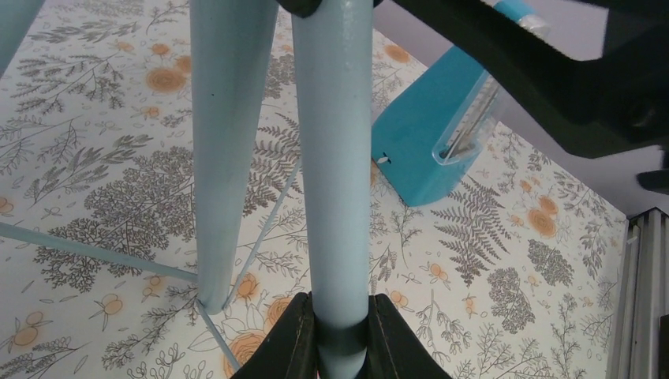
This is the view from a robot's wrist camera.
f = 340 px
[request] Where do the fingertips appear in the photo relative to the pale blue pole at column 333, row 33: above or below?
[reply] Below.
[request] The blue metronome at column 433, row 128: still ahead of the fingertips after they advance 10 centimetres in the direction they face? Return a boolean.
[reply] True
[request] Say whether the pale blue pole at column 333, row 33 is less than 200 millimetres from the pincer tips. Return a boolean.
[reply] True
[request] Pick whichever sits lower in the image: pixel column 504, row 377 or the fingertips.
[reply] Pixel column 504, row 377.
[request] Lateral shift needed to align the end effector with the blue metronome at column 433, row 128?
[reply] Right: 9.0 centimetres.
